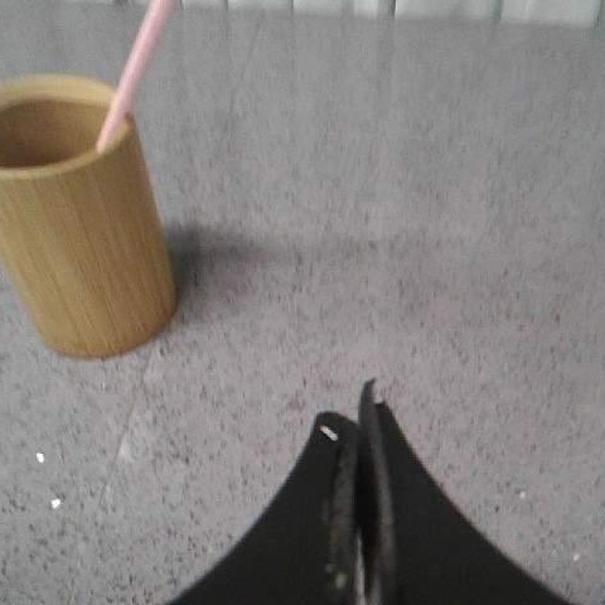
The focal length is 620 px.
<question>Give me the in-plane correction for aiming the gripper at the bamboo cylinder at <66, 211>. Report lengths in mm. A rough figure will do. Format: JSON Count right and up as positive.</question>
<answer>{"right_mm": -125, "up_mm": 7}</answer>
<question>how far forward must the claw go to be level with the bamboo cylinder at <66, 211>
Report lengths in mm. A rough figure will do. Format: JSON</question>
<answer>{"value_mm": 167}</answer>
